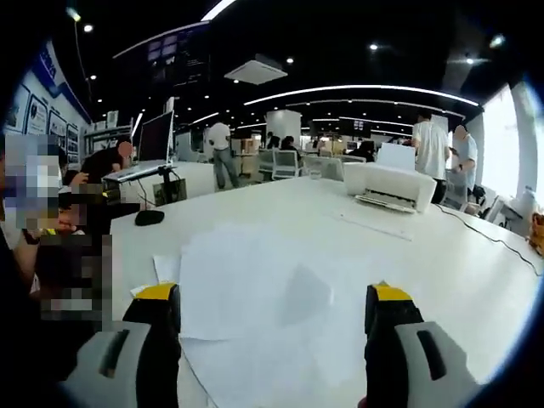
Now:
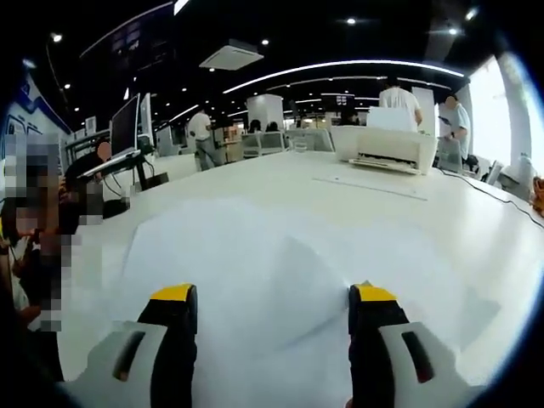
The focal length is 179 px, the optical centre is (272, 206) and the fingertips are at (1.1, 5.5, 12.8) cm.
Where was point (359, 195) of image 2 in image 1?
[356, 234]
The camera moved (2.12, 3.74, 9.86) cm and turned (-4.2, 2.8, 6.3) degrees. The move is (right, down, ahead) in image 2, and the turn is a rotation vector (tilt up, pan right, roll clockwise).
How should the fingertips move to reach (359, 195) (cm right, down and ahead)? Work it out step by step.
Match in image 1: (356, 234)
Lens distortion: too large to triangulate
Estimated depth ≈ 31.7 cm
Right of the camera ≈ 16.9 cm
Down from the camera ≈ -2.1 cm
From the fingertips = (right, down, depth) - fingertips = (16.9, -2.1, 31.7) - (1.1, 5.5, 12.8) = (15.8, -7.6, 18.9) cm
If I closed now, would that point be between the fingertips? no
